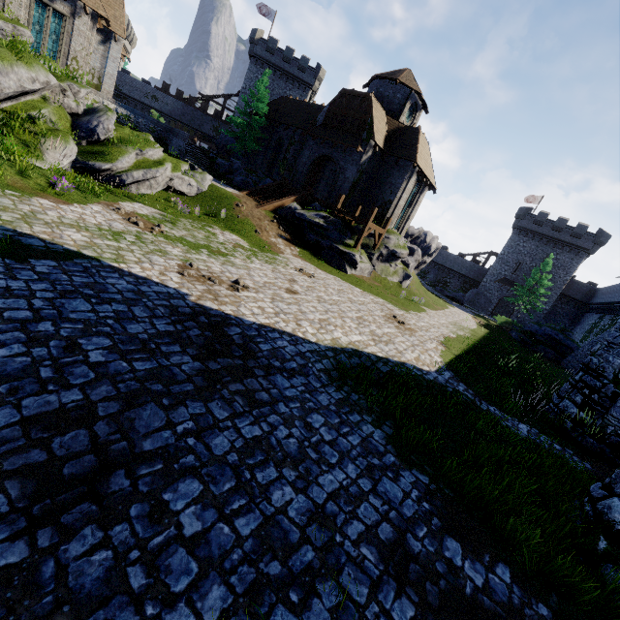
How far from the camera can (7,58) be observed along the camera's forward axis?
1131cm

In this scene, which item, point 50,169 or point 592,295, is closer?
point 50,169

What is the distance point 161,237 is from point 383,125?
23384mm

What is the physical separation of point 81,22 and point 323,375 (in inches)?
1381

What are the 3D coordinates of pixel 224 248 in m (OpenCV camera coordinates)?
(-3.81, -2.73, 13.78)

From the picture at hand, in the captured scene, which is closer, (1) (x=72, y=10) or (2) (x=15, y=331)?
(2) (x=15, y=331)

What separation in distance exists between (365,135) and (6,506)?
28.3 meters

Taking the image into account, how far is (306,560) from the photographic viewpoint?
11.5 ft

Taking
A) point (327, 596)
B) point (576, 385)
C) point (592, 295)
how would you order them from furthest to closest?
point (592, 295) > point (576, 385) > point (327, 596)

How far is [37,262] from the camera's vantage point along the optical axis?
6.09 meters

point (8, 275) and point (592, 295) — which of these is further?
point (592, 295)

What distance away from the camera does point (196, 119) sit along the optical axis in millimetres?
49688

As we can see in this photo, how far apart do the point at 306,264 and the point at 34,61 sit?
49.8 ft

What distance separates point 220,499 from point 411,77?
35168 mm

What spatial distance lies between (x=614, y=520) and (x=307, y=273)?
1358 centimetres

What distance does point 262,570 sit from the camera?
10.6 feet

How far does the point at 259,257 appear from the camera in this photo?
1522 cm

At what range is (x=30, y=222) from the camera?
764 centimetres

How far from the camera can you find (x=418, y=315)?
19.5 meters

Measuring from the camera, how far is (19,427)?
135 inches

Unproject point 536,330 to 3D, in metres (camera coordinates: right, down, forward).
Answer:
(24.49, 2.25, 33.56)

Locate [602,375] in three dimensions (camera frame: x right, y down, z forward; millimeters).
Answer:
(10769, 2411, 11430)

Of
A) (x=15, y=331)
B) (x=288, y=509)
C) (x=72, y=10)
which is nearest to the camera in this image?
(x=288, y=509)
